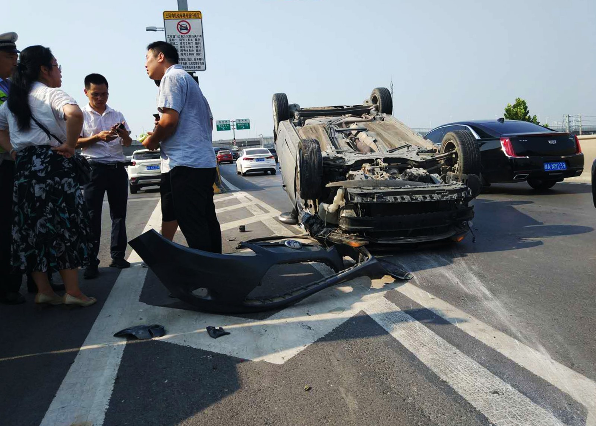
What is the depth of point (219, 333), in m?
2.816
